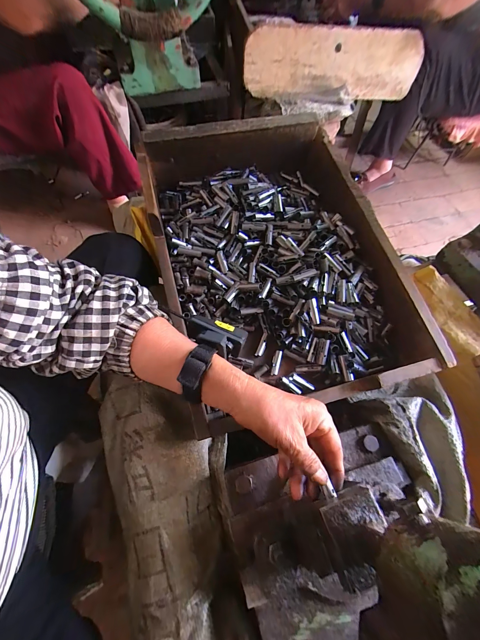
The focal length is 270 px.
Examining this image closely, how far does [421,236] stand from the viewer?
3.557 ft

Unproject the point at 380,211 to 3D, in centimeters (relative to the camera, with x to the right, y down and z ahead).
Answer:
(61.2, -47.2, 116.6)

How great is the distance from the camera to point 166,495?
1.066 ft

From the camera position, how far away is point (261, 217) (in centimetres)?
43.6

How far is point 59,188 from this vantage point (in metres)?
1.10

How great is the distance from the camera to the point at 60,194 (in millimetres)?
1111

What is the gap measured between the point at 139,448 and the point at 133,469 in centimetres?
2.5

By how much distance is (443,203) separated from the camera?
119.5 centimetres

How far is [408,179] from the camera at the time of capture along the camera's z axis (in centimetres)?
126.7

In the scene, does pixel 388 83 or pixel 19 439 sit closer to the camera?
pixel 19 439

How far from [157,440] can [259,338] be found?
202 mm

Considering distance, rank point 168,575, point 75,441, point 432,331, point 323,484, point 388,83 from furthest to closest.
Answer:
point 388,83
point 75,441
point 432,331
point 168,575
point 323,484

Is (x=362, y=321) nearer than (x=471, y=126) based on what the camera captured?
Yes

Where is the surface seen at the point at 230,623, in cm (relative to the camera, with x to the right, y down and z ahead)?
(-1.0, 33.3, 29.4)

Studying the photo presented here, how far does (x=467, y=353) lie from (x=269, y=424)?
1.387 feet

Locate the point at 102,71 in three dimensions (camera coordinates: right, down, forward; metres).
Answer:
(-0.387, -0.699, 0.753)

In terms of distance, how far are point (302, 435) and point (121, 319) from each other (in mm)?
220

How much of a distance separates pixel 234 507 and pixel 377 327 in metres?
0.31

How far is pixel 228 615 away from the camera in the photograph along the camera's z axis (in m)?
0.30

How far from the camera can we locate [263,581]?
0.868 ft

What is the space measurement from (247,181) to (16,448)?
48.2cm

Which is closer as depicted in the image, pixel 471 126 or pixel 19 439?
pixel 19 439

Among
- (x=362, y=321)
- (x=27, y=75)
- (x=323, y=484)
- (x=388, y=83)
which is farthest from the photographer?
(x=388, y=83)
